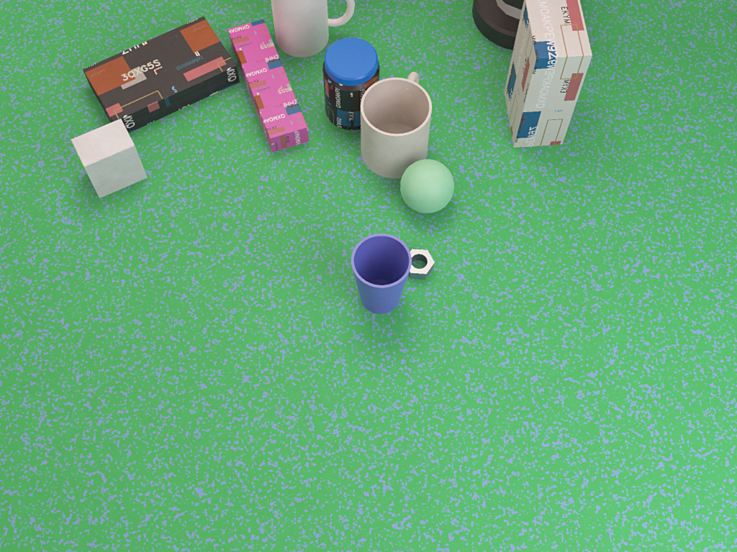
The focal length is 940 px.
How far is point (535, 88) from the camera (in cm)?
111.5
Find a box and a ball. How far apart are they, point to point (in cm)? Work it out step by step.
Box: at (162, 75), depth ≈ 123.2 cm
Ball: at (427, 186), depth ≈ 113.0 cm
Difference across the image ≈ 37.5 cm
Depth difference = 123.2 - 113.0 = 10.2 cm
Distance = √(difference across the image² + depth difference²) = √(37.5² + 10.2²) = 38.9 cm
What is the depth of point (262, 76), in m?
1.235
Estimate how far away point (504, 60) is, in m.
1.290
